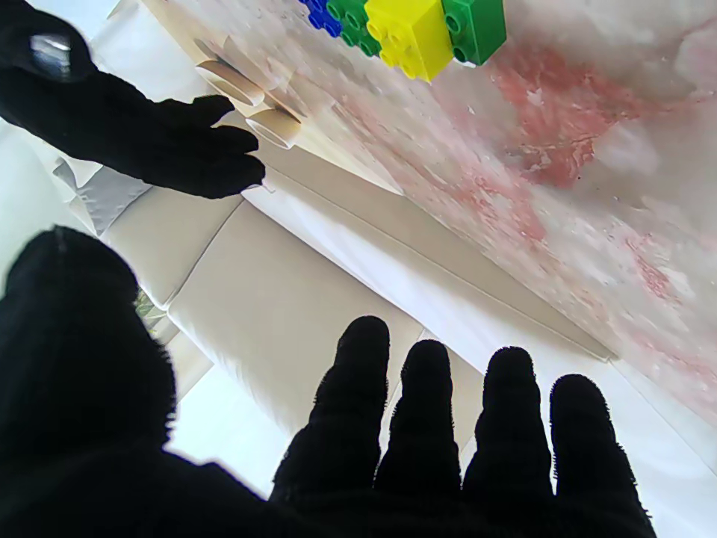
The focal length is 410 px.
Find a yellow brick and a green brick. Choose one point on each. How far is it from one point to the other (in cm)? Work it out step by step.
Yellow brick: at (407, 21), depth ~ 16.6 cm
Green brick: at (463, 21), depth ~ 17.5 cm
Gap across the image ~ 2.5 cm
Depth gap = 17.5 - 16.6 = 0.9 cm
Total distance = sqrt(gap across the image**2 + depth gap**2) = sqrt(2.5**2 + 0.9**2) = 2.7 cm
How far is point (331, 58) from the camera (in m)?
0.353
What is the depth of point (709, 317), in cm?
26.8
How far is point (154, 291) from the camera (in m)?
0.611
